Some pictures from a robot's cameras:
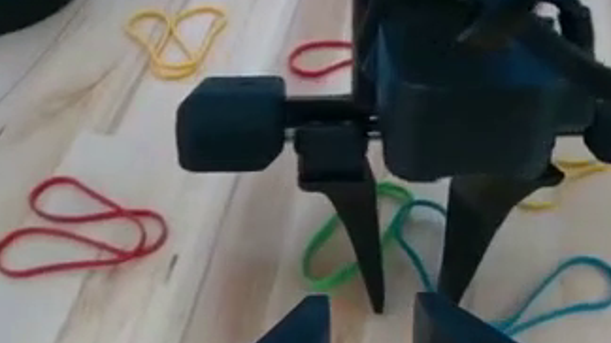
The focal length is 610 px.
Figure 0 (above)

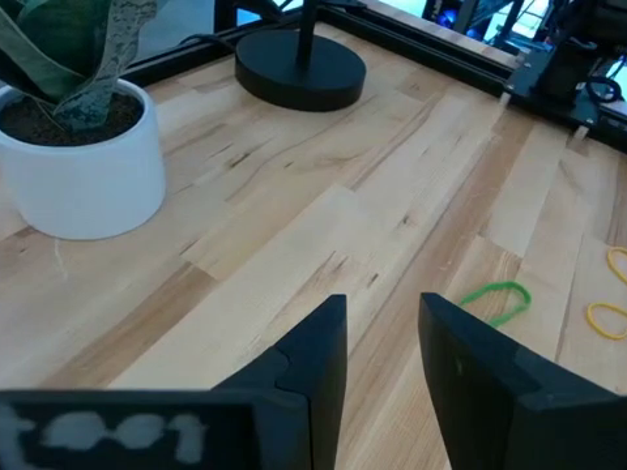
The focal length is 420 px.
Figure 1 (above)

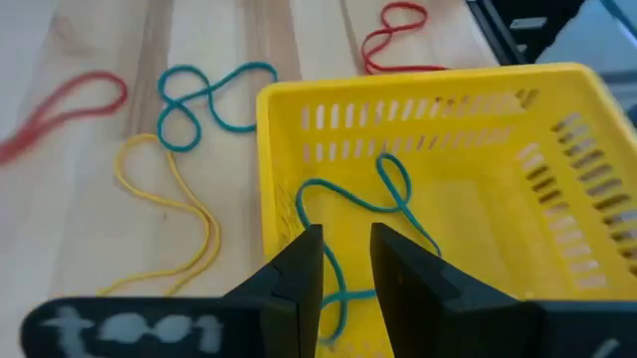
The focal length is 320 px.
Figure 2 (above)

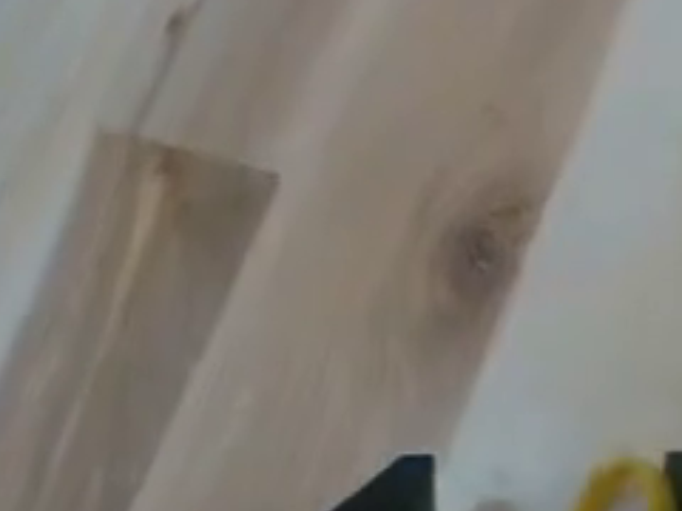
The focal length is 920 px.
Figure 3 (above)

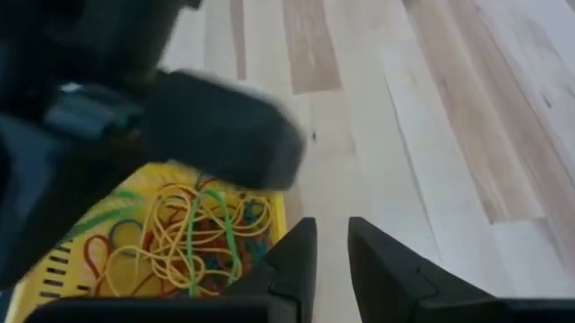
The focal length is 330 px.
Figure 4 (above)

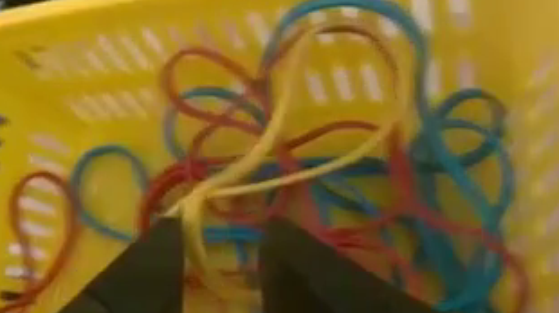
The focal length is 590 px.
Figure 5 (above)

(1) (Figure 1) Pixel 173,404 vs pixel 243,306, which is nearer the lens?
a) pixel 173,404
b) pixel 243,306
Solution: a)
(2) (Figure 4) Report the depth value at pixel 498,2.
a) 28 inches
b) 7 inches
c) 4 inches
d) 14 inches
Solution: d)
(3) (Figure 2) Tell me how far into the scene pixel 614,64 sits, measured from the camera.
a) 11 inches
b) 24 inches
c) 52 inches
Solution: c)
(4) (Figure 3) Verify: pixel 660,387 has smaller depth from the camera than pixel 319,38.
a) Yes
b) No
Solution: a)
